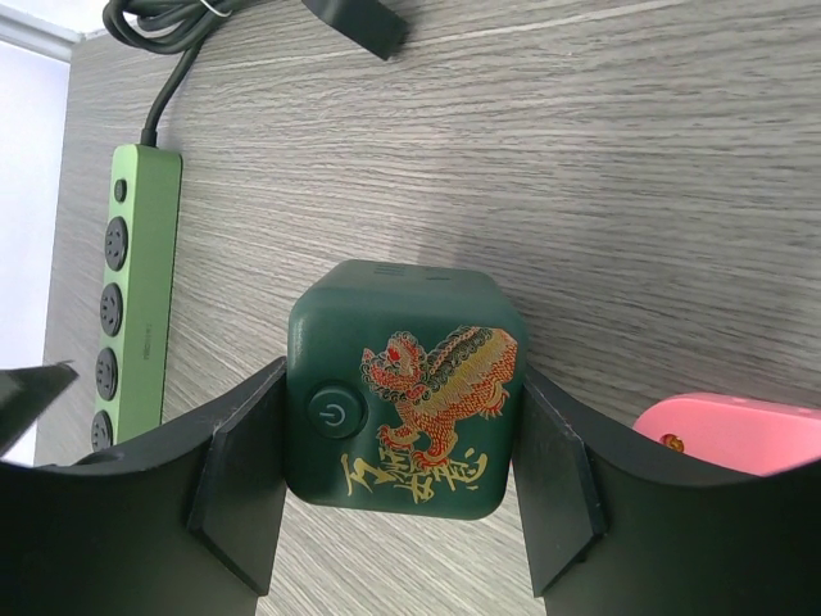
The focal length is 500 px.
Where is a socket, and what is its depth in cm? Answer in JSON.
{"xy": [128, 295], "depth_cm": 32.2}
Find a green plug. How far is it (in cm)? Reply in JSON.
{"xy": [400, 392], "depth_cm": 11.2}
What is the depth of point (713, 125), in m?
0.13
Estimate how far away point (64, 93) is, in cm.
54.1
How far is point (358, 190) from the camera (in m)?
0.22
